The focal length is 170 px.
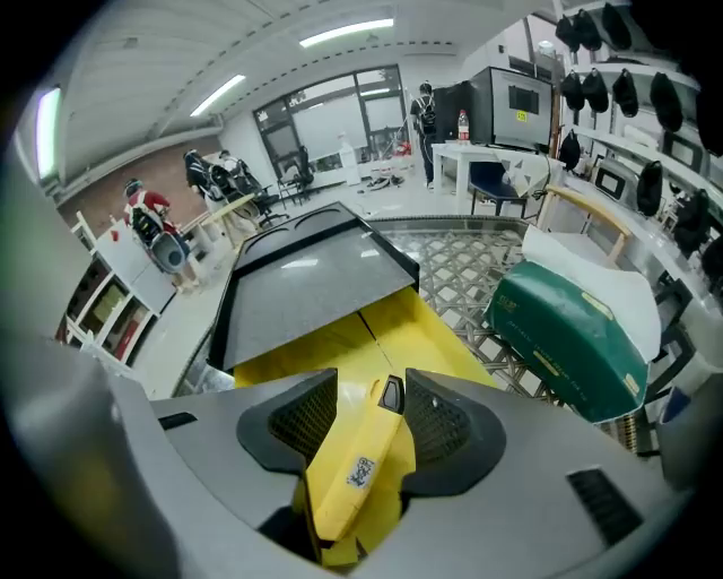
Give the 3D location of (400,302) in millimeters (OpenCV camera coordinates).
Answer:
(36, 17, 195)

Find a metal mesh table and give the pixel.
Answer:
[453,266]

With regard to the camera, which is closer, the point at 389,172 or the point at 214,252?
the point at 214,252

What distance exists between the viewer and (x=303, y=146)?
2.852 m

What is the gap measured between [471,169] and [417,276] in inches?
68.50

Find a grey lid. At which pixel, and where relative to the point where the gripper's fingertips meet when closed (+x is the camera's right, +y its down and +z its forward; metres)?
(304, 283), offset (-0.065, -0.058, 0.077)

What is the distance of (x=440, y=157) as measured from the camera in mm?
1080

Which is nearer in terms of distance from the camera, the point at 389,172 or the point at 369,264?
the point at 369,264

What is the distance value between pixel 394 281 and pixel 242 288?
19.5 cm

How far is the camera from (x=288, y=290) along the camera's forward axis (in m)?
0.180

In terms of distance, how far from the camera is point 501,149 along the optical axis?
0.645 m

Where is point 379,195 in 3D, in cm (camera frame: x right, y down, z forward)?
(16.3, -151.6, 258.2)

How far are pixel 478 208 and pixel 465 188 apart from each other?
1.148 metres

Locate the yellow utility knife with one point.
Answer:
[356,468]

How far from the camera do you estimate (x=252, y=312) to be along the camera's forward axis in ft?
0.539

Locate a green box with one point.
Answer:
(566,327)

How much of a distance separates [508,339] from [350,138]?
15.177 feet

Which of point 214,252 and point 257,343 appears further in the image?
point 214,252

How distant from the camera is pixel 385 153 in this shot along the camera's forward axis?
10.990 feet

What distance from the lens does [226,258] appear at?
2.159m

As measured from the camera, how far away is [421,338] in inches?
6.62

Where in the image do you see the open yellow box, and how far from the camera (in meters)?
[340,339], 0.183 meters
